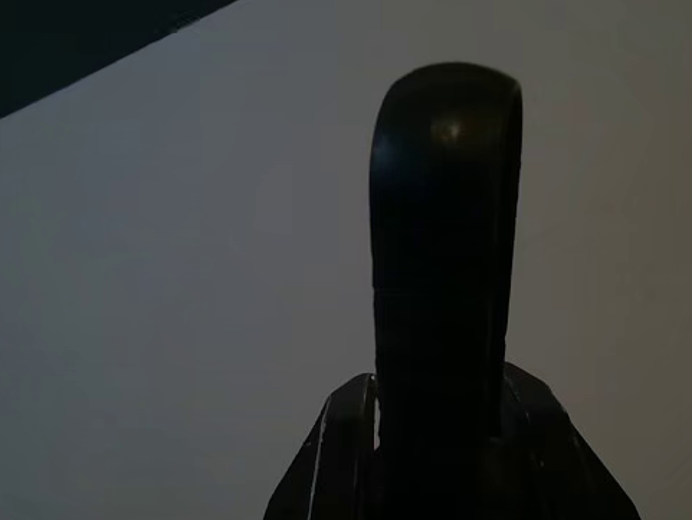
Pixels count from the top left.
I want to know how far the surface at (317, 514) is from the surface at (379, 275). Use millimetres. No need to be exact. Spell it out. Twenty-nine millimetres.
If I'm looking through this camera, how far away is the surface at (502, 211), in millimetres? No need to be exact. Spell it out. Sixty-four millimetres.
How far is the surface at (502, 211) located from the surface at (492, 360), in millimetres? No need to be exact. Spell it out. Eighteen millimetres.
